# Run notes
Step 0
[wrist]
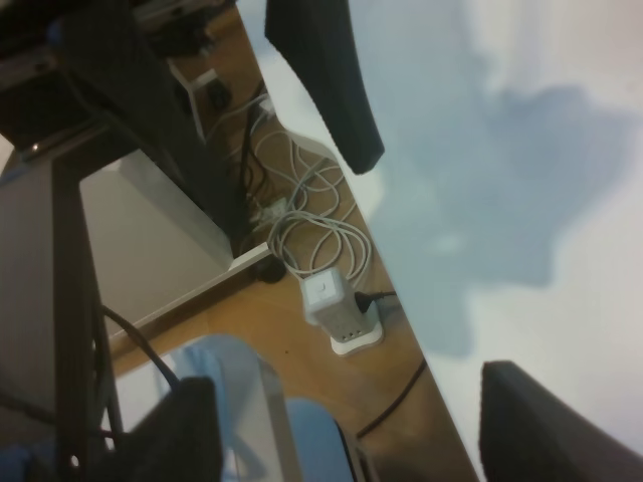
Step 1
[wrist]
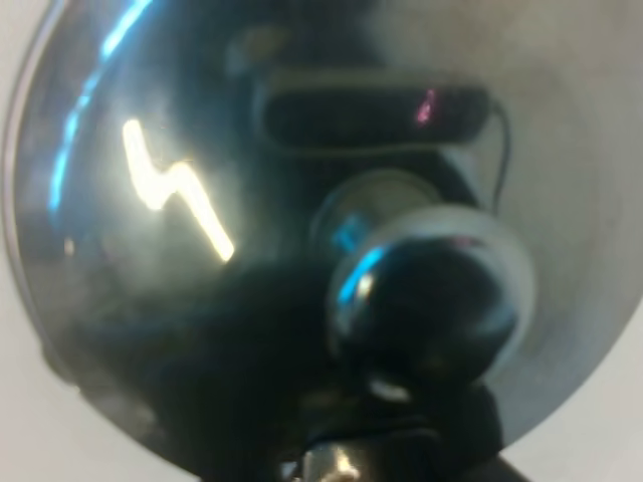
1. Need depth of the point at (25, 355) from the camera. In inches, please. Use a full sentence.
The distance between the lens and the point at (25, 355) is 9.4 in.
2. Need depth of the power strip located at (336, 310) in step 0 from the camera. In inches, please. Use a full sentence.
The power strip located at (336, 310) in step 0 sits 52.6 in from the camera.
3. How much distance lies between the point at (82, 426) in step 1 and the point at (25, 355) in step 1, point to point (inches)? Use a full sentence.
The estimated distance from the point at (25, 355) in step 1 to the point at (82, 426) in step 1 is 1.6 in.
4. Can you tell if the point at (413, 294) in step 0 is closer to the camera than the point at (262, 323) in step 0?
Yes.
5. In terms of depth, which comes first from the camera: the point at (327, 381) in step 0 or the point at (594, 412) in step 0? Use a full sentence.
Of the two, the point at (327, 381) in step 0 and the point at (594, 412) in step 0, the one nearest the camera is the point at (594, 412) in step 0.
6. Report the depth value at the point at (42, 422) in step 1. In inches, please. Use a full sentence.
The point at (42, 422) in step 1 is at a depth of 9.8 in.
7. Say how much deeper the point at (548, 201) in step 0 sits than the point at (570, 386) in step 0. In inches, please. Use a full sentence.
Seen from the camera, the point at (548, 201) in step 0 lies further off than the point at (570, 386) in step 0 by about 2.0 in.
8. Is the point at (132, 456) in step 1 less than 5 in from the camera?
No.
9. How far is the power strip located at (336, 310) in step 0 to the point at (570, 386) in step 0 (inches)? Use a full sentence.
A straight line from the power strip located at (336, 310) in step 0 to the point at (570, 386) in step 0 would be 42.7 in long.
